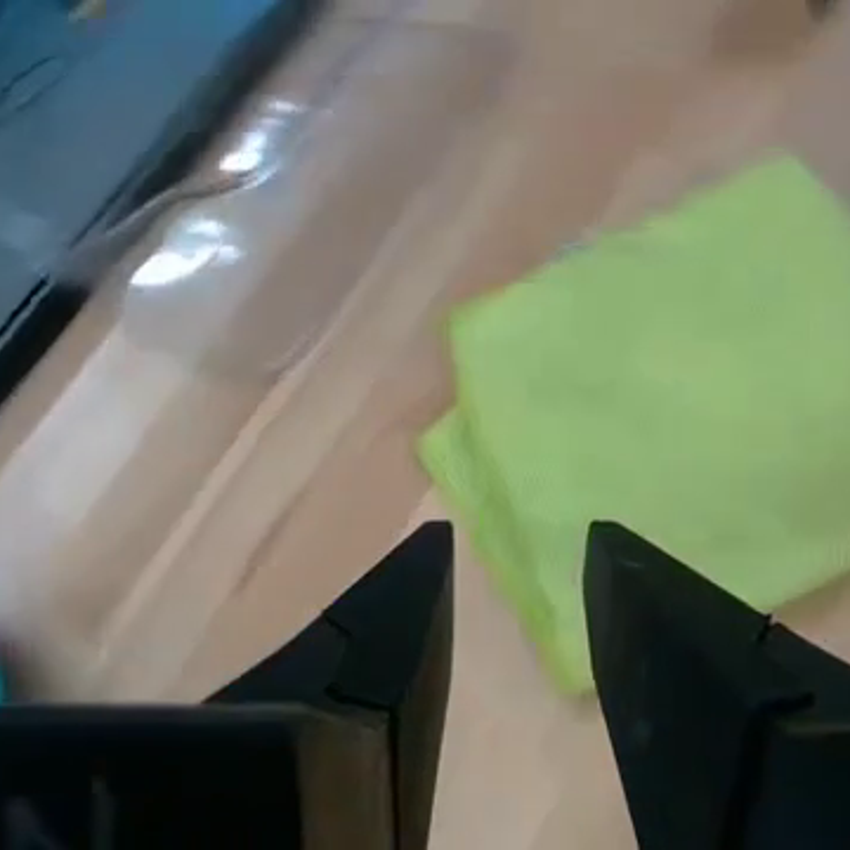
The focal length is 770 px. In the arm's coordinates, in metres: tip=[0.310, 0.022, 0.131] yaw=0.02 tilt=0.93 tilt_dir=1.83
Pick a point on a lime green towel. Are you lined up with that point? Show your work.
Lime green towel: pixel (752, 437)
Where the gripper would land, going straight down: (635, 736)
Error right in the picture: about 0.051 m
Error up in the picture: about 0.092 m
Picture right, in the arm's axes = (cos(yaw), sin(yaw)) = (cos(0.02), sin(0.02)) = (1.000, 0.020)
Picture up, in the arm's axes = (-sin(yaw), cos(yaw)) = (-0.020, 1.000)
Move = error right * picture right + error up * picture up = 0.051 * (1.000, 0.020) + 0.092 * (-0.020, 1.000) = (0.049, 0.093) m
Goal = tip + move = (0.310, 0.022) + (0.049, 0.093) = (0.359, 0.115) m
Distance to move = sqrt(0.049^2 + 0.093^2) = 0.105 m
Lined up (within 0.02 m)? 0.105 >= 0.02, so no
